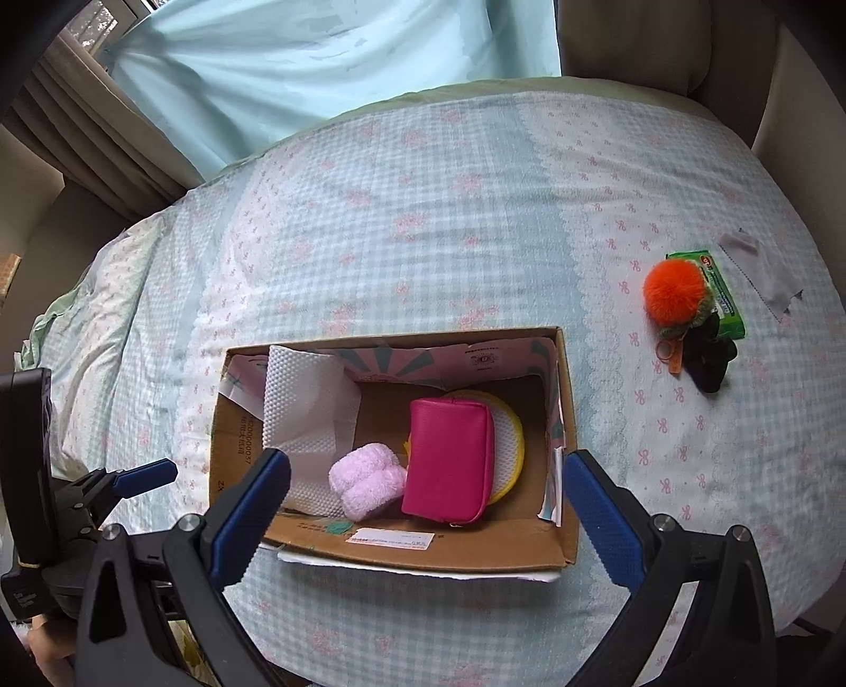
**Question:** Could a parallel gripper set to 14 cm close around the magenta leather pouch near (450, 461)? Answer yes or no.
**Answer:** yes

**Question:** What's the depth to the orange pom-pom near (674, 285)?
**Answer:** roughly 23.6 cm

